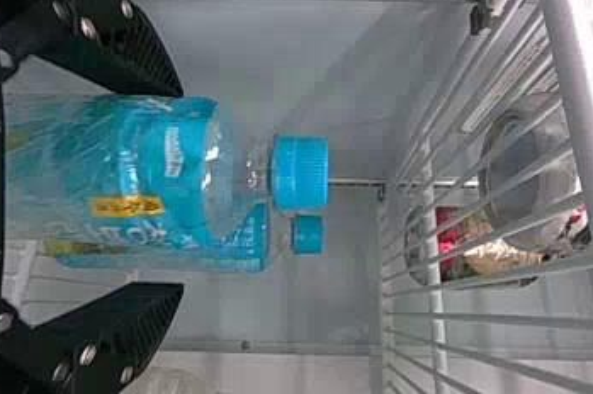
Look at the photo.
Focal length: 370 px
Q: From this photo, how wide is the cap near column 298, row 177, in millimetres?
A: Approx. 22 mm
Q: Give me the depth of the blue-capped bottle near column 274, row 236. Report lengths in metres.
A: Approx. 0.284 m
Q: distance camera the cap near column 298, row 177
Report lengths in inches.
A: Approx. 5.8 in
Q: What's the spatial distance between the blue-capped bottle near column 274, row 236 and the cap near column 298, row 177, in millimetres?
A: Approx. 144 mm
